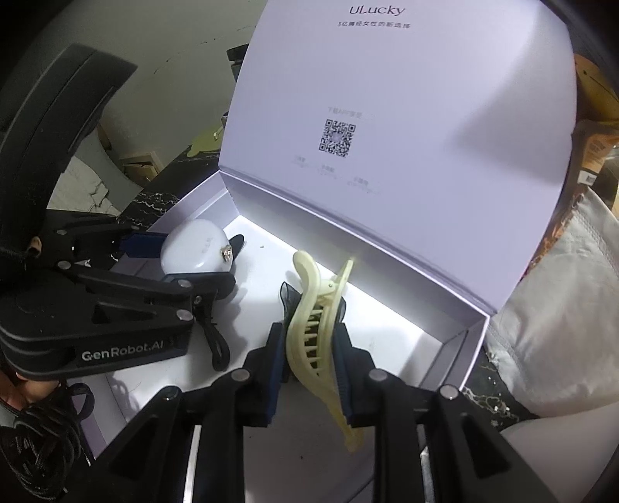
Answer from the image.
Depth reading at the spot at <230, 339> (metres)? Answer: Relative to the camera, the spot at <230, 339> sits at a depth of 0.159 m.
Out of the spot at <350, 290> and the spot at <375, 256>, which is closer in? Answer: Looking at the spot at <350, 290> and the spot at <375, 256>, the camera sits closer to the spot at <375, 256>.
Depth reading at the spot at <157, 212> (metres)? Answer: The z-distance from the camera to the spot at <157, 212> is 0.270 m.
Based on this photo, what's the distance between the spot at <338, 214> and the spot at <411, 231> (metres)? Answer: In the real scene, the spot at <338, 214> and the spot at <411, 231> are separated by 0.041 m, point to point.
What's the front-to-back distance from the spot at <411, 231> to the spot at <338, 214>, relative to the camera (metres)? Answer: The distance from the camera to the spot at <338, 214> exceeds that to the spot at <411, 231> by 0.023 m.
